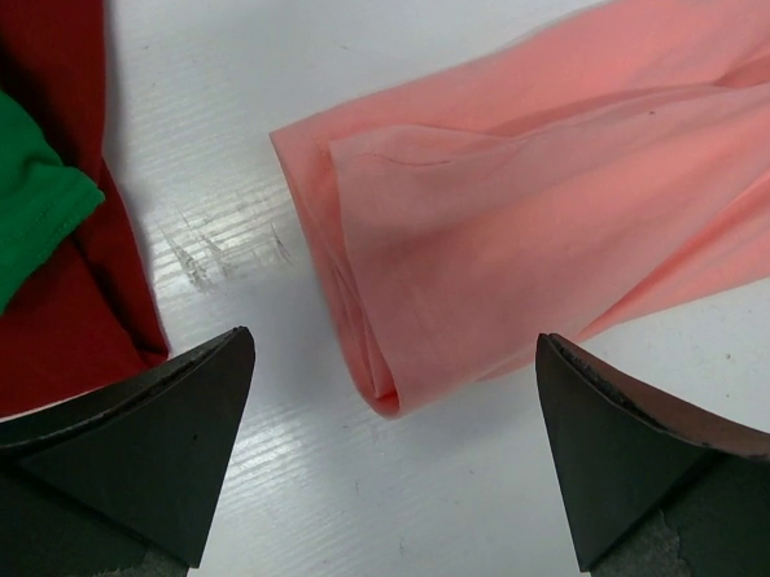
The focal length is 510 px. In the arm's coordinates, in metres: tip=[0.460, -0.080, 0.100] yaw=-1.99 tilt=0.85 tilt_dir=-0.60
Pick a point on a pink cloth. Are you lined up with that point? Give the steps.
Pink cloth: at (624, 166)
Spot straight below the gripper: (367, 313)
Error right in the picture ~ 0.123 m
Error up in the picture ~ 0.068 m
Picture right, in the arm's axes = (cos(yaw), sin(yaw)) = (cos(-1.99), sin(-1.99)) = (-0.407, -0.913)
Picture up, in the arm's axes = (-sin(yaw), cos(yaw)) = (0.913, -0.407)
Move = error right * picture right + error up * picture up = 0.123 * (-0.407, -0.913) + 0.068 * (0.913, -0.407) = (0.012, -0.140) m
Target = tip + move = (0.460, -0.080) + (0.012, -0.140) = (0.472, -0.220) m
Distance to move = sqrt(0.012**2 + (-0.140)**2) = 0.141 m
Lined up (within 0.02 m)? 0.141 >= 0.02, so no
